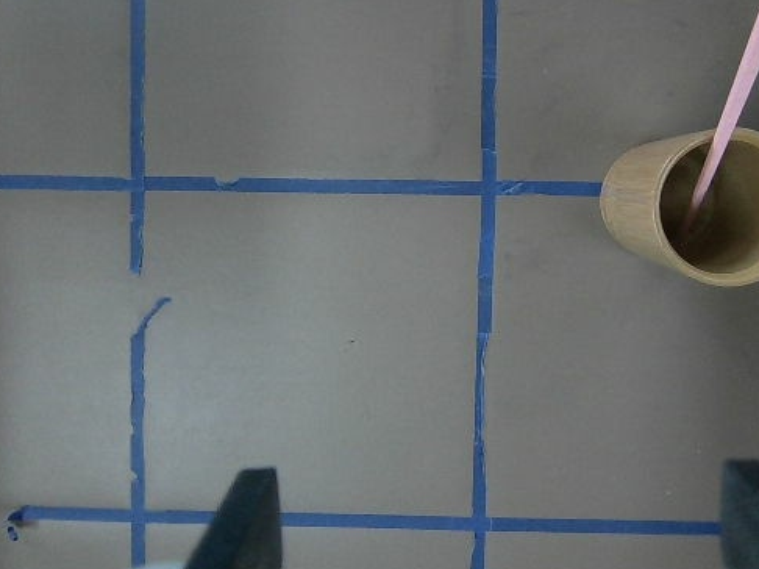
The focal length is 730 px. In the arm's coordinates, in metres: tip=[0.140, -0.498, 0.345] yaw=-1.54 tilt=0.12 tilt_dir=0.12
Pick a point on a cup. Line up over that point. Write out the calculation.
Cup: pixel (748, 225)
Where the gripper would land: (468, 304)
Gap right in the image ≈ 0.166 m
Gap up in the image ≈ 0.051 m
Image right, in the arm's axes = (cos(yaw), sin(yaw)) = (cos(-1.54), sin(-1.54)) = (0.031, -1.000)
Image up, in the arm's axes = (-sin(yaw), cos(yaw)) = (1.000, 0.031)
Move = gap right × image right + gap up × image up = 0.166 × (0.031, -1.000) + 0.051 × (1.000, 0.031) = (0.056, -0.164) m
Target = tip + move = (0.140, -0.498) + (0.056, -0.164) = (0.196, -0.662) m
Length of the move = √(0.056² + (-0.164)²) = 0.173 m
Already lined up (within 0.02 m)? 0.173 ≥ 0.02, so no
